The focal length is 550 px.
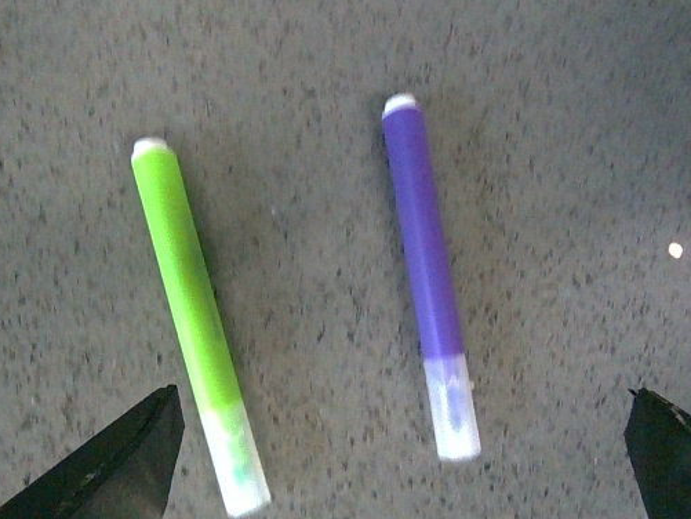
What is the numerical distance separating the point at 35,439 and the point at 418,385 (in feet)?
0.442

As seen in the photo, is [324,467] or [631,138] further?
[631,138]

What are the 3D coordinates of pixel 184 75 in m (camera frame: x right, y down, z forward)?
(-0.062, -0.071, 0.216)

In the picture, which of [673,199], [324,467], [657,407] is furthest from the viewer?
[673,199]

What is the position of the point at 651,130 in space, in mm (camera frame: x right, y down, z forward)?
(125, -52, 226)

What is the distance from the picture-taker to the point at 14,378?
0.616ft

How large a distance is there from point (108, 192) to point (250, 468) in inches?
4.41

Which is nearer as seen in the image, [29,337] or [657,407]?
[657,407]

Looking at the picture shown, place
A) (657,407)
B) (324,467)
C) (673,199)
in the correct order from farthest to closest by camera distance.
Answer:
(673,199)
(324,467)
(657,407)

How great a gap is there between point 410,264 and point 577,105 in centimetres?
9.8

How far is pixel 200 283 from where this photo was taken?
0.189 m

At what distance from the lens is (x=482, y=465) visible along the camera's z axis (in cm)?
19.3

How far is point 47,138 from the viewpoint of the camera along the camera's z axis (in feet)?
0.679

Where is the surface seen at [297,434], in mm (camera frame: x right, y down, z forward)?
(-17, 62, 191)

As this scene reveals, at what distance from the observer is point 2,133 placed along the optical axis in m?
0.206

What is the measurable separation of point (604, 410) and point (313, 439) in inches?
4.28

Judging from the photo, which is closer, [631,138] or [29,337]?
[29,337]

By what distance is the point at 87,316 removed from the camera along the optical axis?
0.637 ft

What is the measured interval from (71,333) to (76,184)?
55 millimetres

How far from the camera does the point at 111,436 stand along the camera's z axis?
0.266ft

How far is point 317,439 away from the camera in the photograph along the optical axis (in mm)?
191

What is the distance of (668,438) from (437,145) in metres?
0.151

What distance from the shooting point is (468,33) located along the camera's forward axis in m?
0.229
